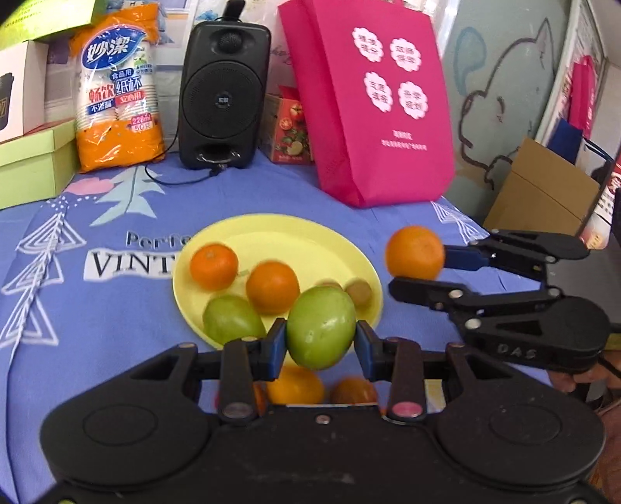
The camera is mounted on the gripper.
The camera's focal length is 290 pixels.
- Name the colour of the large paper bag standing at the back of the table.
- The large paper bag is bright pink.
- Could you figure out which of the black speaker at (224, 97) and the yellow-orange fruit at (294, 384) is farther away? Answer in a sentence.
- The more distant is the black speaker.
- When you look at this picture and think about how far things are from the camera, which would you say is nearer, the pink bag at (372, 100) or the green fruit at (320, 326)? Tell me briefly.
- Going with the green fruit.
- What's the camera's distance to the spot at (529, 338)? (Unit: inches) Answer in a sentence.
- I'd say 4.4 inches.
- Which is further off, the yellow plate at (271, 236) or the blue tablecloth at (96, 310)? Answer in a sentence.
- The yellow plate sits farther back.
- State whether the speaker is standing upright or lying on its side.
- The speaker is standing upright.
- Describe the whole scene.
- A black gripper holds a green fruit over a table covered with a patterned blue cloth, where a yellow plate carries orange and green fruit. A second black gripper at the right holds an orange fruit. Behind the plate are an orange package, a black speaker, a pink bag and some boxes.
